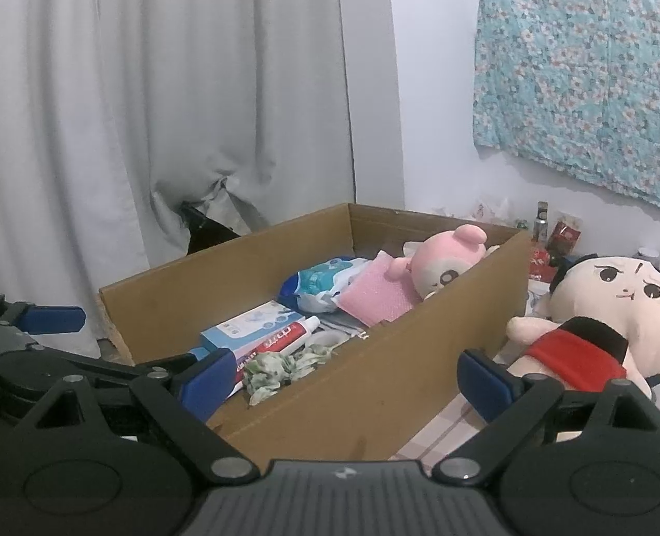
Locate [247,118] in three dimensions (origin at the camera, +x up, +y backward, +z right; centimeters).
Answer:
(69.0, -167.1, -38.5)

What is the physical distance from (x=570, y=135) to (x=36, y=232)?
2.178 metres

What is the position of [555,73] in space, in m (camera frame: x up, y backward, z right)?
(0.852, -1.311, 0.955)

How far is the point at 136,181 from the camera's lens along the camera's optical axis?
1521mm

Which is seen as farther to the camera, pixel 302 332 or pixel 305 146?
pixel 305 146

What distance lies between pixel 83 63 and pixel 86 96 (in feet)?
0.471

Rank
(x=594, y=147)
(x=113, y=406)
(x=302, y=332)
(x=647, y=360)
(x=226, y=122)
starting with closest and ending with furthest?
(x=113, y=406)
(x=647, y=360)
(x=302, y=332)
(x=594, y=147)
(x=226, y=122)

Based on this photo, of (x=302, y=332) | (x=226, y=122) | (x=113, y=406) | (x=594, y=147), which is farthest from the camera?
(x=226, y=122)

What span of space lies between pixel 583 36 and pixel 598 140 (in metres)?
0.463

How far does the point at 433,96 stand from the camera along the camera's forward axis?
1.522 m

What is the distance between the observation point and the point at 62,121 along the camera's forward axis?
44.35 inches

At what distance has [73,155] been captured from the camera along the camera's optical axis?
1189 mm

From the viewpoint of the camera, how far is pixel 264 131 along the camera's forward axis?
5.383ft

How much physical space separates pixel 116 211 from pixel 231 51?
0.866 meters

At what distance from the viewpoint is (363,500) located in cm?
5.0

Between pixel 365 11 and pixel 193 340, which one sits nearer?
pixel 193 340

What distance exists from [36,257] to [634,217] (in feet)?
7.846

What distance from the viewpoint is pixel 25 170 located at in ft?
3.522

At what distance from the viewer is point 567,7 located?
112.5 cm

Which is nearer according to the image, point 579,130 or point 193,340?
point 193,340

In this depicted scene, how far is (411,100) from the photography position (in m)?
1.453

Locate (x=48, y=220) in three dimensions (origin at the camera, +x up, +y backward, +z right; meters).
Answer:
(0.187, -1.160, -1.055)

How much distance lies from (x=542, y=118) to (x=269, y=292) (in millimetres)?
1588
